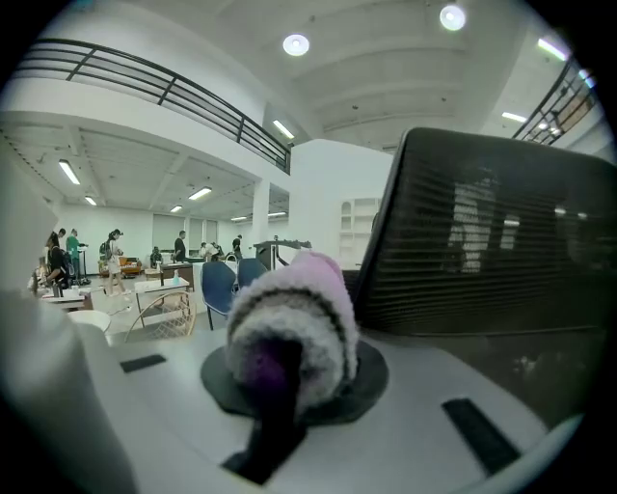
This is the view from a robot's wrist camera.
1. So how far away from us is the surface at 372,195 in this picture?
2394 millimetres
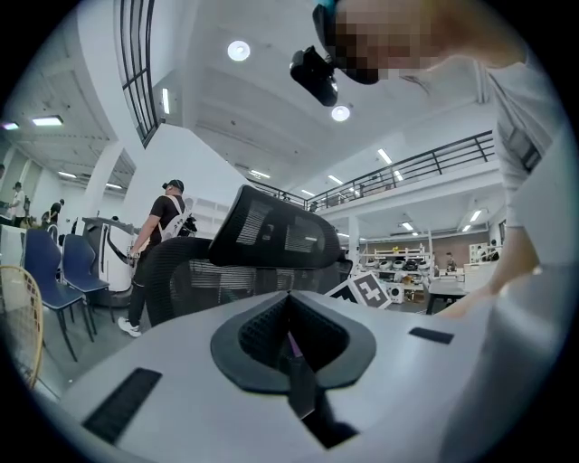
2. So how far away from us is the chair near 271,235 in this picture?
297 millimetres
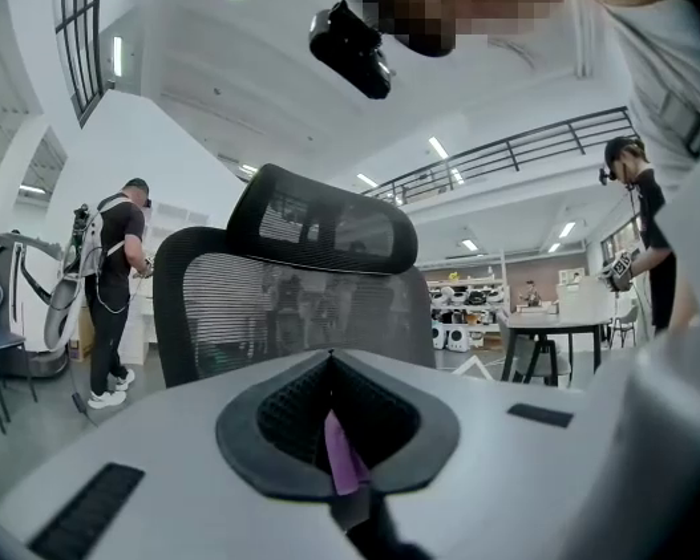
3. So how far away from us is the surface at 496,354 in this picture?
2636 millimetres
